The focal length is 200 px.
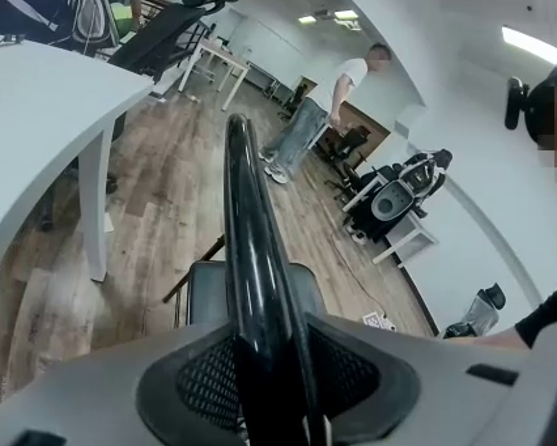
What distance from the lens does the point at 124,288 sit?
0.652 meters

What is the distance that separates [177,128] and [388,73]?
441.6cm

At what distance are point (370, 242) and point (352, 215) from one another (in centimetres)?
51.2

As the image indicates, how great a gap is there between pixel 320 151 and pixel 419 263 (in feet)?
10.281

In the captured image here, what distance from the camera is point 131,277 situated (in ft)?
2.275

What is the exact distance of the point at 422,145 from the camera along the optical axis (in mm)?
2683

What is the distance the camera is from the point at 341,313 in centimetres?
135.2

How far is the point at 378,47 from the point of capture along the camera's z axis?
1.332m

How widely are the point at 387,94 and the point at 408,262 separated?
330.5 cm

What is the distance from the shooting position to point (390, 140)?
10.459 ft

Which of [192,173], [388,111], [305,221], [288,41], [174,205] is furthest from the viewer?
[288,41]

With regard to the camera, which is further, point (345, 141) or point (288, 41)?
point (288, 41)

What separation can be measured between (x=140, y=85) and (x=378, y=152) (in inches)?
154.52

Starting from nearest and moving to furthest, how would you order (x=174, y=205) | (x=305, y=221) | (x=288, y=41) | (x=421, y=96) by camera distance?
1. (x=174, y=205)
2. (x=305, y=221)
3. (x=421, y=96)
4. (x=288, y=41)

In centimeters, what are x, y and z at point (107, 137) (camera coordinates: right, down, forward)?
(-31.6, -15.8, 27.4)

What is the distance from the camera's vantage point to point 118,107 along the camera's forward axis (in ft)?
0.593

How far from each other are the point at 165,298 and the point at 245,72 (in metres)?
2.898

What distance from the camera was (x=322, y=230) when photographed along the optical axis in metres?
2.003

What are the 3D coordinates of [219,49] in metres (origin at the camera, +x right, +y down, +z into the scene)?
(-0.854, -2.558, 2.223)

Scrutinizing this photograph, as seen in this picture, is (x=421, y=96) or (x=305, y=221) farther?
(x=421, y=96)

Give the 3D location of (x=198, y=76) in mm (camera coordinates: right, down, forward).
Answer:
(-1637, -3023, 3279)

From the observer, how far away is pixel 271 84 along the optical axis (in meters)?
5.281

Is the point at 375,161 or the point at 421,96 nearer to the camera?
the point at 421,96
